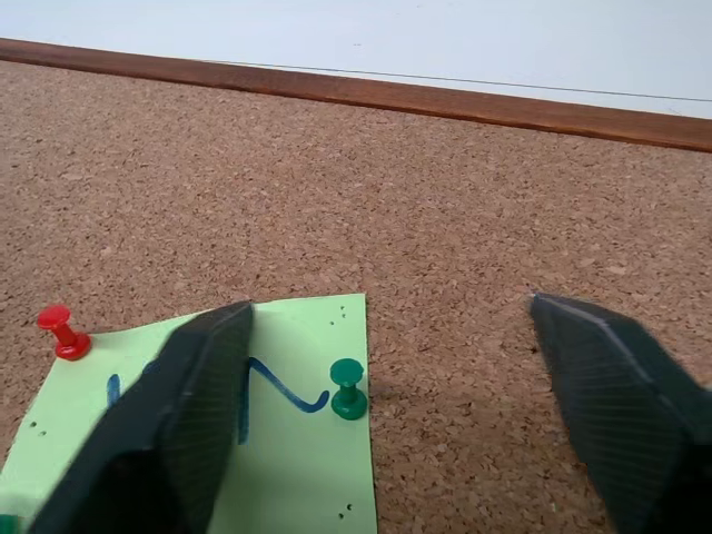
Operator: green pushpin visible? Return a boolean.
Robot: true
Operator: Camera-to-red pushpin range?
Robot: Its depth is about 10.0 cm.
